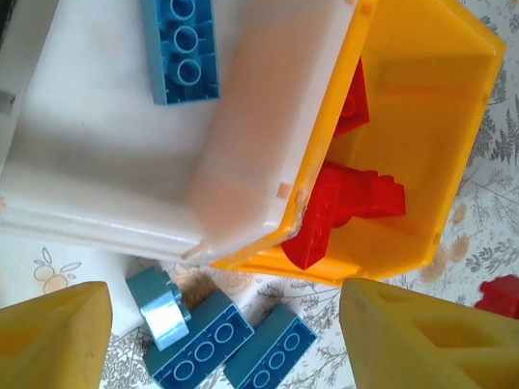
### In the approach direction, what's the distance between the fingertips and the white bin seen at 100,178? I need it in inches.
About 4.2 in along the axis.

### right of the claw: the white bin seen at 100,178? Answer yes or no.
no

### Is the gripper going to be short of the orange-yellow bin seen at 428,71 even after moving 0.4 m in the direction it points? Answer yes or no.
no

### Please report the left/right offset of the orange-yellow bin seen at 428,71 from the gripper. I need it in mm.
Best guess: 135 mm right.

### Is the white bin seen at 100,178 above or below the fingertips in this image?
The white bin seen at 100,178 appears above the fingertips in the image.

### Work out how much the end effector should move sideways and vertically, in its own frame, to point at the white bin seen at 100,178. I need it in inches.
The gripper should go 2.6 in left and 1.0 in down.

